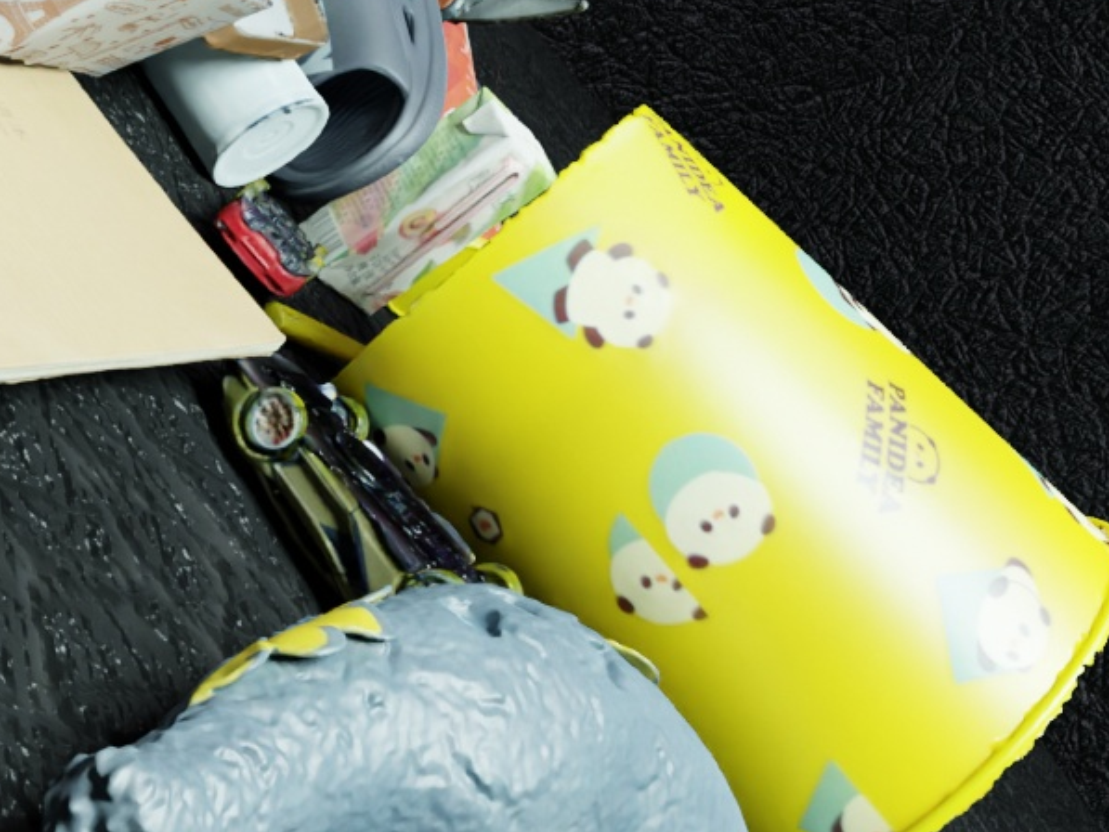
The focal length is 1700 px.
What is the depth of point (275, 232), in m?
0.734
